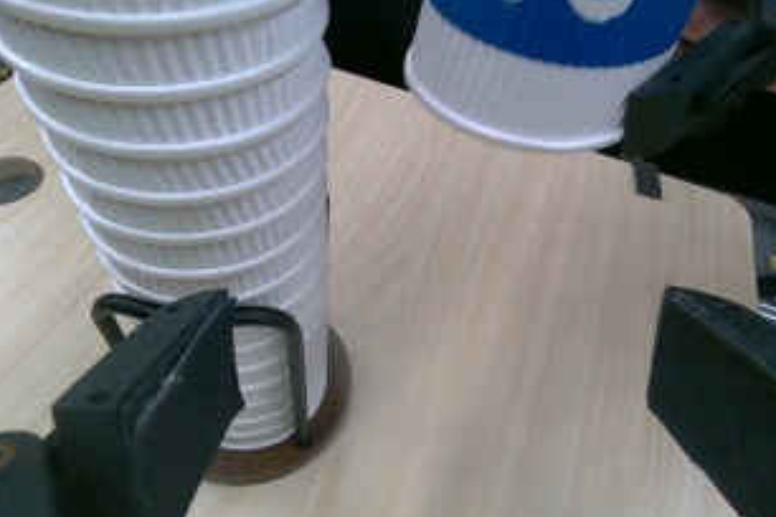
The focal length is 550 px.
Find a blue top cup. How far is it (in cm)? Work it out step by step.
Pixel: (571, 24)
Edge pixels: (455, 24), (683, 24)
Size in pixels = 683 − 455 = 228 px
Physical size ≈ 5.6 cm
Depth = focal length × physical size / size in pixels = 550 × 5.6 / 228 = 13.5 cm
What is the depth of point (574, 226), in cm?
41.3
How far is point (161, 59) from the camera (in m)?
0.109
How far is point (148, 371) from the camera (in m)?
0.074
